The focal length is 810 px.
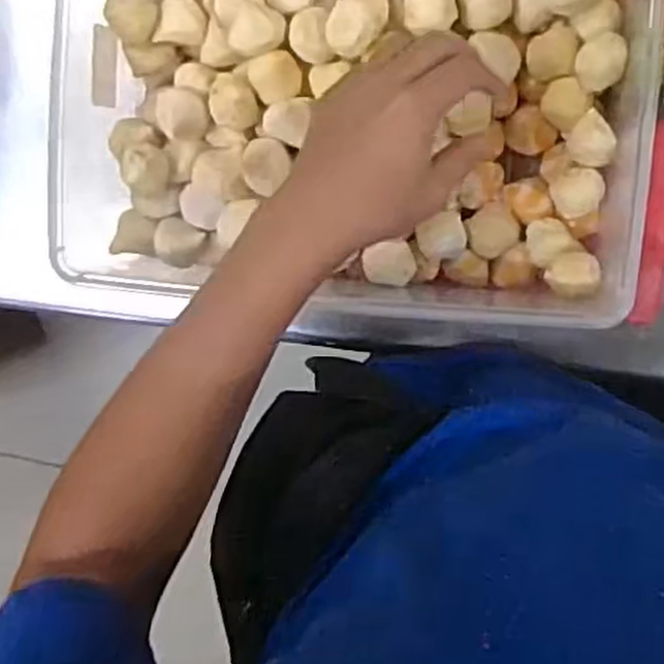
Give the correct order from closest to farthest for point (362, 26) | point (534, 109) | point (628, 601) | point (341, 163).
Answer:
point (628, 601) < point (341, 163) < point (362, 26) < point (534, 109)

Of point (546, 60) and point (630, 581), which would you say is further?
point (546, 60)

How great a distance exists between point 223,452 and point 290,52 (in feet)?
0.817

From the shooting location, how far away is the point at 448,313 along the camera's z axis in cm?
56.8

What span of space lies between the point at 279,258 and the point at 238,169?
0.400ft

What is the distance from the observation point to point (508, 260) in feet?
1.781

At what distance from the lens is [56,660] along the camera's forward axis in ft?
1.270

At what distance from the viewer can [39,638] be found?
0.390 meters

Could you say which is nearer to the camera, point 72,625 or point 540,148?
point 72,625

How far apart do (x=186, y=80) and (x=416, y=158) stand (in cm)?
21.1

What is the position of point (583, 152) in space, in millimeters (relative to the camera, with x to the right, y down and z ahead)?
(163, -117, 503)

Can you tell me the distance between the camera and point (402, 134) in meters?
0.395

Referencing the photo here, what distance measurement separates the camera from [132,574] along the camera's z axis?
0.427 meters

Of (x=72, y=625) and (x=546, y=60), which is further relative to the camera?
(x=546, y=60)

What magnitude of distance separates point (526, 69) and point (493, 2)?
0.050 meters

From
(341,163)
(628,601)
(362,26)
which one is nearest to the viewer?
(628,601)

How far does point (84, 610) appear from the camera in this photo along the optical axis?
0.406m

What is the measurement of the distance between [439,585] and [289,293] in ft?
0.523

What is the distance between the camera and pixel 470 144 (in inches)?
16.54

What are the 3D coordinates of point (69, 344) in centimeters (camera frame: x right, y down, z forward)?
(-50.1, 1.7, 159.8)

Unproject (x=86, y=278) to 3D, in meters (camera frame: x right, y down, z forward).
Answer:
(-0.155, -0.036, 0.523)

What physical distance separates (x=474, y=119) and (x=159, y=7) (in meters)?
0.224

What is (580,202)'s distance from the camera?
0.506 meters
